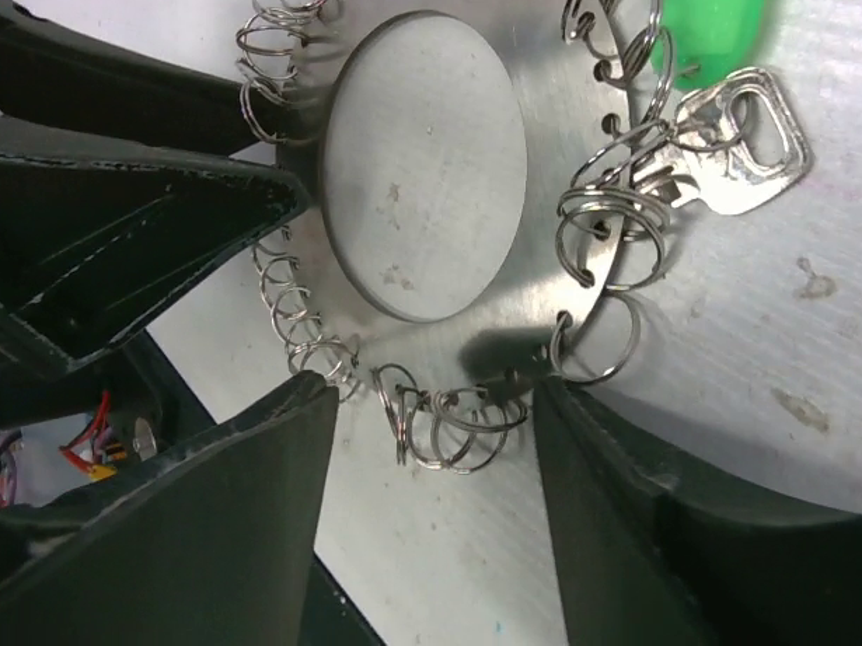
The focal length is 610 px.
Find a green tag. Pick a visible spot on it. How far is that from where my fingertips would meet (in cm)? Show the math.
Where the fingertips would meet: at (433, 383), depth ≈ 14.9 cm
Green tag: at (708, 39), depth ≈ 11.3 cm
Ahead = object depth − fingertip depth = 11.3 − 14.9 = -3.6 cm
Right of the fingertips ≈ 5.2 cm
Down from the fingertips ≈ -6.9 cm
Distance = √(ahead² + right² + down²) = √((-3.6)² + 5.2² + (-6.9)²) = 9.4 cm
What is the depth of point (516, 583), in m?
0.170
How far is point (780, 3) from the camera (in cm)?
10.7
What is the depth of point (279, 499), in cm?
10.2
